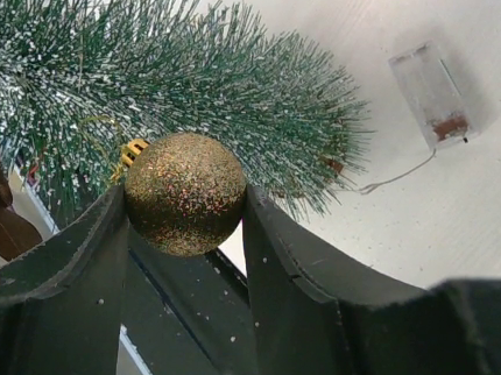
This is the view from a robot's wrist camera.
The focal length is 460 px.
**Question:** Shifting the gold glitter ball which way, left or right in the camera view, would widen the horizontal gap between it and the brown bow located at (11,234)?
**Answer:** right

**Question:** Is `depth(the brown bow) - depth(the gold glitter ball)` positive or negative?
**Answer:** positive

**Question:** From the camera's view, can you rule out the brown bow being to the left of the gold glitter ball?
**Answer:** no

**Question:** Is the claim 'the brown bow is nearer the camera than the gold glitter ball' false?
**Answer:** yes

